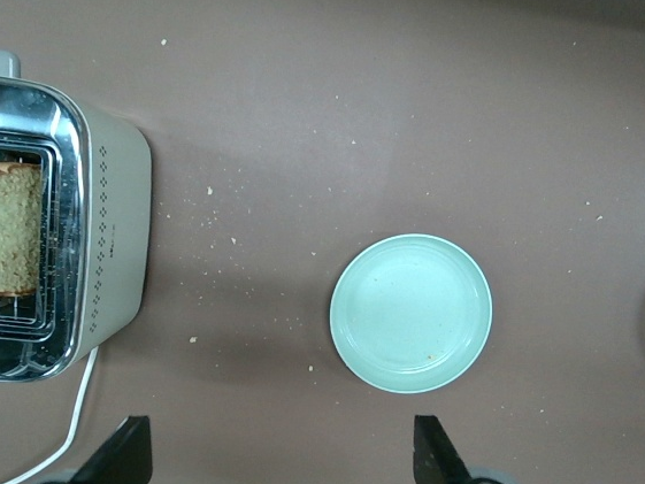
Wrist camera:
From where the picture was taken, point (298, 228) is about 21.4 inches away.
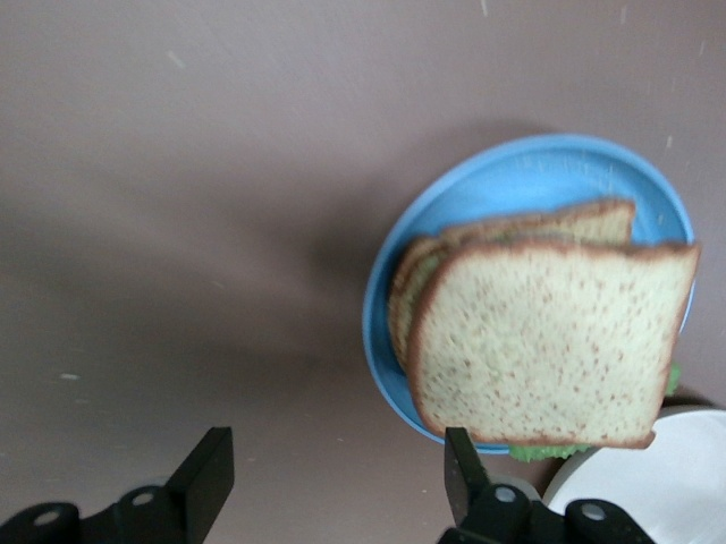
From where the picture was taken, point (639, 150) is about 9.5 inches away.
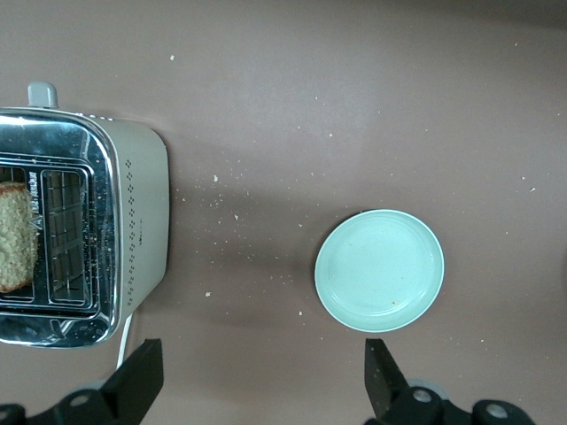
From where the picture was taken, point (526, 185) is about 20.6 inches away.
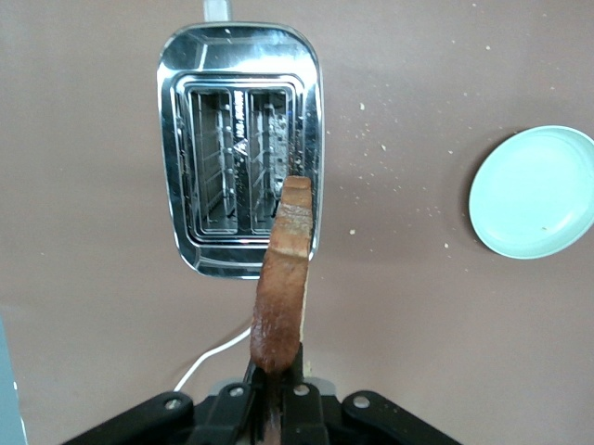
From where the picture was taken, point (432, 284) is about 23.2 inches away.
